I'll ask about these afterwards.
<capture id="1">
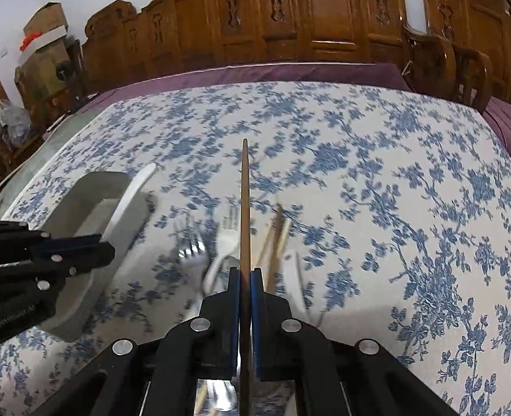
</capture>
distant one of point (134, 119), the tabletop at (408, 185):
Point (134, 119)
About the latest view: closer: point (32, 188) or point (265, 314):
Point (265, 314)
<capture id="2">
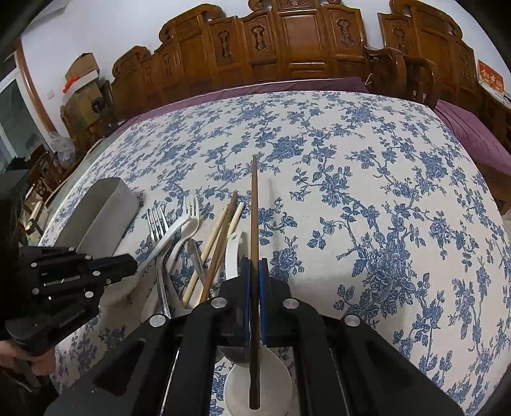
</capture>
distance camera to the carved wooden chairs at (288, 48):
774 millimetres
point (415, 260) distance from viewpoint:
132 millimetres
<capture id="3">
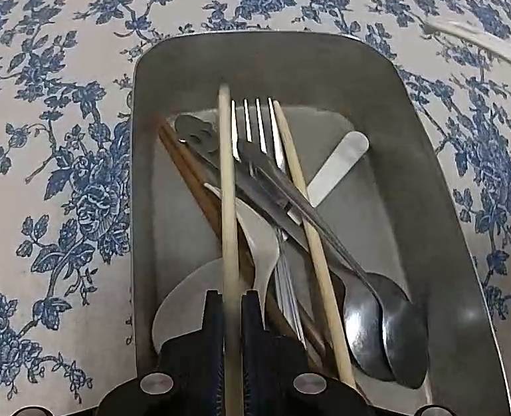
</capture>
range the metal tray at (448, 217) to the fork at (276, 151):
89 millimetres
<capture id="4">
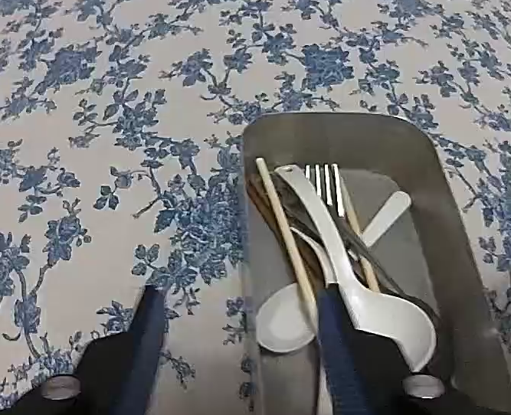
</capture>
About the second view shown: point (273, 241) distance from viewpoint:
183 millimetres
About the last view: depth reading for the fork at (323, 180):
309 millimetres
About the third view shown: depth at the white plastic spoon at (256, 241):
164 millimetres
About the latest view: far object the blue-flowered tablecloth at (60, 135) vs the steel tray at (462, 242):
The blue-flowered tablecloth
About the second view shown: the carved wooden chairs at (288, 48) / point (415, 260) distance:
1150 millimetres
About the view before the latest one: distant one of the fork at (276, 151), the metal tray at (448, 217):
The fork
